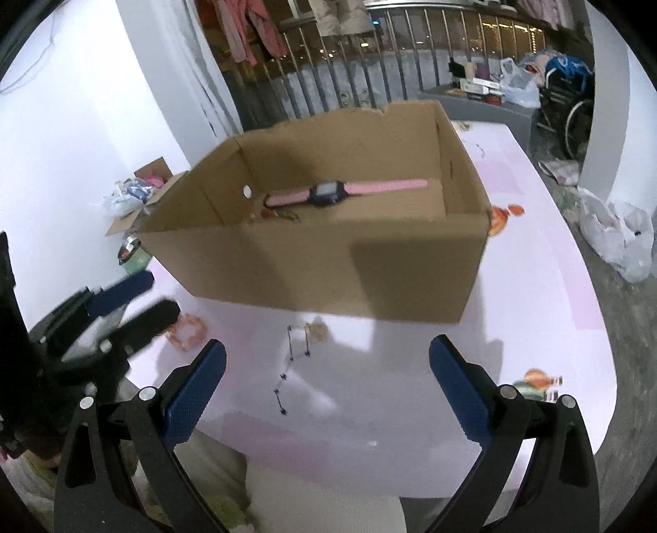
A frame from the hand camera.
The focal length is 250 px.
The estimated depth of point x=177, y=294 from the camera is 28.0 centimetres.
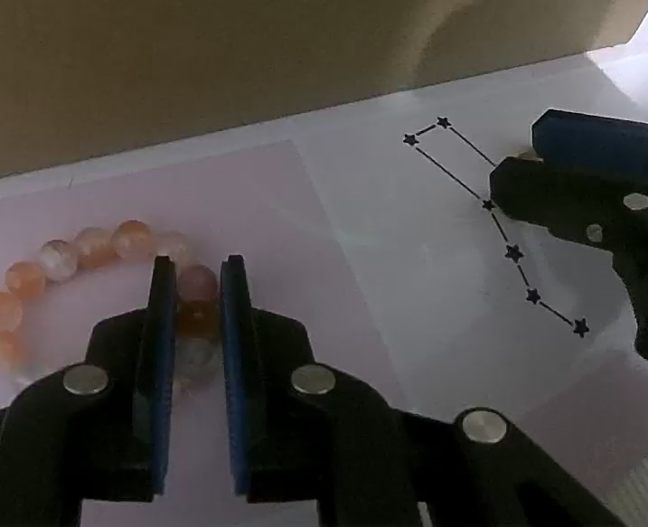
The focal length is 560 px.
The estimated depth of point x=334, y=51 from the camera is 13.0 centimetres.
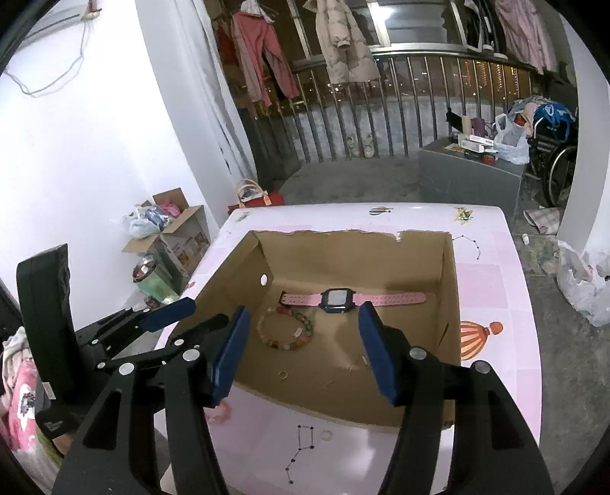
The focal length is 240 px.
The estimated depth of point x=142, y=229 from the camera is 105.5 centimetres.
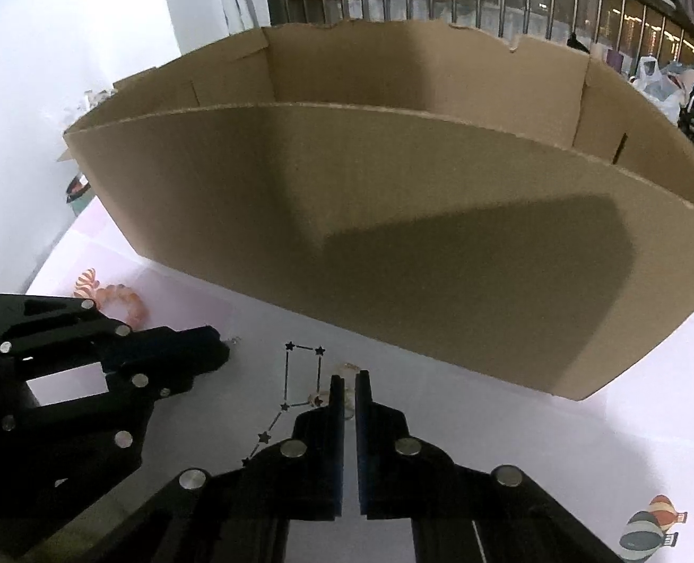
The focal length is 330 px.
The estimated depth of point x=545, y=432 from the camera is 10.7 centimetres.
